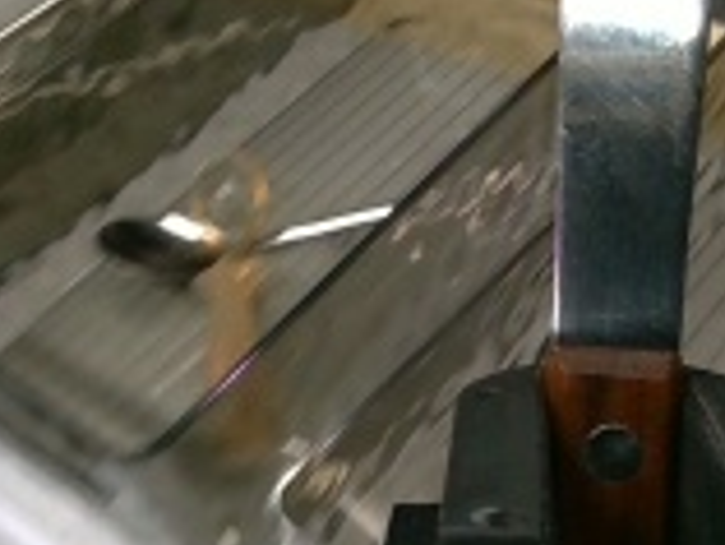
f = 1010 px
How much distance separates the camera from the spot at (658, 478) (cm)? Round it.
8 centimetres
Please report the distance between the lens and the spot at (57, 43). [cm] Round it.
38 centimetres
Which is the far one, the spot at (367, 422) or the spot at (177, 131)?
The spot at (177, 131)
the depth at the spot at (445, 94) (cm)? Round it.
42 centimetres
From the spot at (20, 542), how far is the spot at (658, 478) (cm)? Round it.
27 centimetres
Estimate the camera's range to the spot at (630, 242). [cm] Round it.
9 centimetres
